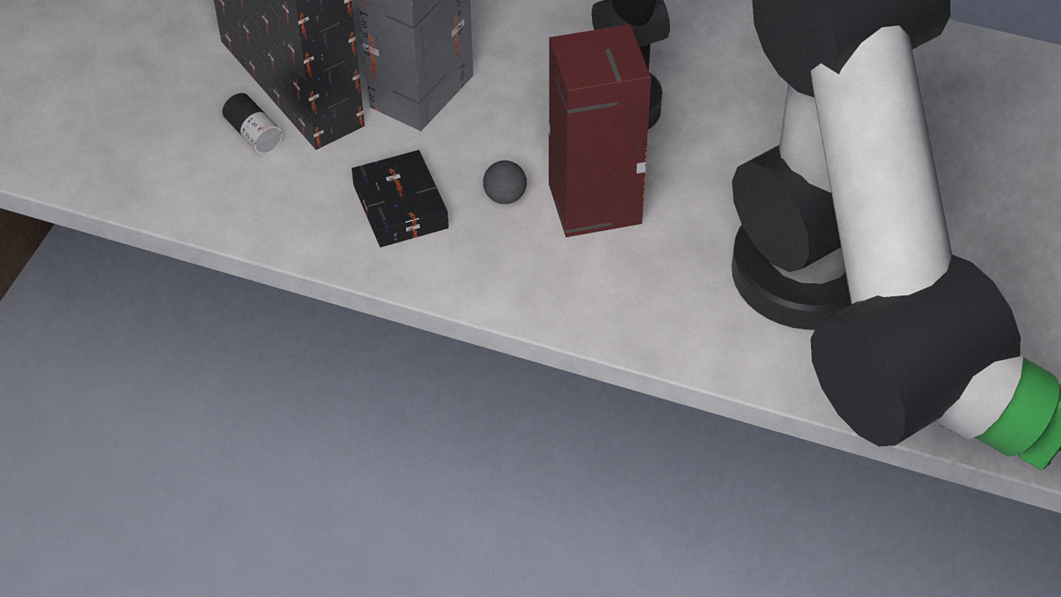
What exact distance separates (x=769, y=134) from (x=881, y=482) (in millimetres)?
727

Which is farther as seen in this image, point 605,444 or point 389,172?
point 605,444

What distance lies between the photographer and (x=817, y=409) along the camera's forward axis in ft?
5.451

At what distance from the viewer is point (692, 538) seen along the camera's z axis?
238.6 cm

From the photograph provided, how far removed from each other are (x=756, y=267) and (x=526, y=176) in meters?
0.263

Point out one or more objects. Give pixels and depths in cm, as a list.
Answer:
- battery (251, 123): 184.8 cm

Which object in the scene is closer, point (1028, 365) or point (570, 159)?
point (1028, 365)

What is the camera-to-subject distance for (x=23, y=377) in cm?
255.5

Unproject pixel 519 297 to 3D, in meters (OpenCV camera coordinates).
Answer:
(-0.010, -0.001, 1.745)

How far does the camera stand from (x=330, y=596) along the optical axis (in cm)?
233.5

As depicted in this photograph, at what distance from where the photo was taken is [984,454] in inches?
64.15

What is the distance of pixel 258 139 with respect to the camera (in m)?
1.843

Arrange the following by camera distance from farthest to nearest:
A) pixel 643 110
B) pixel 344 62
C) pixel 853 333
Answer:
1. pixel 344 62
2. pixel 643 110
3. pixel 853 333

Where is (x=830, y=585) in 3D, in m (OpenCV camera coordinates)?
(0.379, 0.362, 2.341)

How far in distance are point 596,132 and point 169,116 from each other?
48.0cm

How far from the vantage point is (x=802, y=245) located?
63.85 inches

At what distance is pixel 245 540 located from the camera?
238.8cm

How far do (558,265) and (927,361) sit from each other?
0.488m
